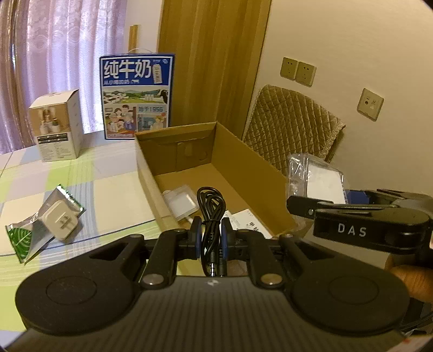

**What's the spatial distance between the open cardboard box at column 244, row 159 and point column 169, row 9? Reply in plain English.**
Around 57.4 cm, point to point.

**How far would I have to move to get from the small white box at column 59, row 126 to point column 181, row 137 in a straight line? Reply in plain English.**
Around 35.4 cm.

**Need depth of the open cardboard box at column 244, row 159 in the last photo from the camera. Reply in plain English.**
Looks like 44.0 cm.

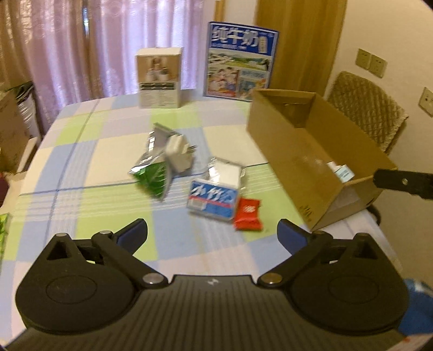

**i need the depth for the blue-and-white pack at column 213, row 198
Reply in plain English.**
Close to 32.6 cm.

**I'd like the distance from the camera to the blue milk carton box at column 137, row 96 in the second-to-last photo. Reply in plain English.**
Close to 54.0 cm.

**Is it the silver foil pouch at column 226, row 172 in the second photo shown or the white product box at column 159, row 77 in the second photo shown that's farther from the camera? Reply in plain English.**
The white product box is the more distant one.

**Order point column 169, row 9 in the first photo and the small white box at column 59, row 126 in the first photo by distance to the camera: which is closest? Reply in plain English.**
The small white box at column 59, row 126 in the first photo, by the look of it.

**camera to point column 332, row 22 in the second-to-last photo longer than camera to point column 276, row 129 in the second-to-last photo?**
Nope

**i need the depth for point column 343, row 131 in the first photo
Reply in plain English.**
It's 61.8 cm away.

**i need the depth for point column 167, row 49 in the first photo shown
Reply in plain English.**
The depth is 60.8 cm.

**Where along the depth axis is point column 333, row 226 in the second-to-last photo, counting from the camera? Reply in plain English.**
11.9 cm, roughly.

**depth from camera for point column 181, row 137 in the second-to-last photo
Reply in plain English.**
Its depth is about 47.1 cm.

